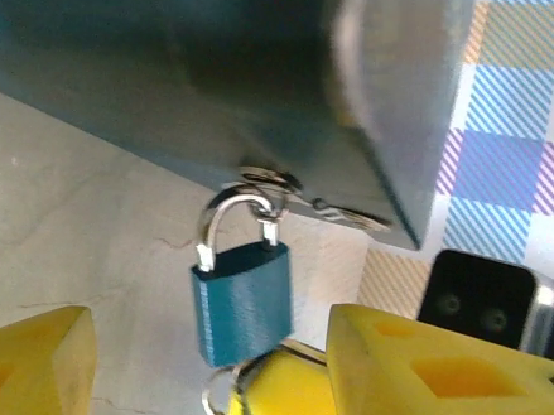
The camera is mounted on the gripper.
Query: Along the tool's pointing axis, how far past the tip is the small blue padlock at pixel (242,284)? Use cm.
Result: 1.7
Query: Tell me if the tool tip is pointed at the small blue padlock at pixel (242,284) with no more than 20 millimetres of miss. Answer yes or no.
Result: Yes.
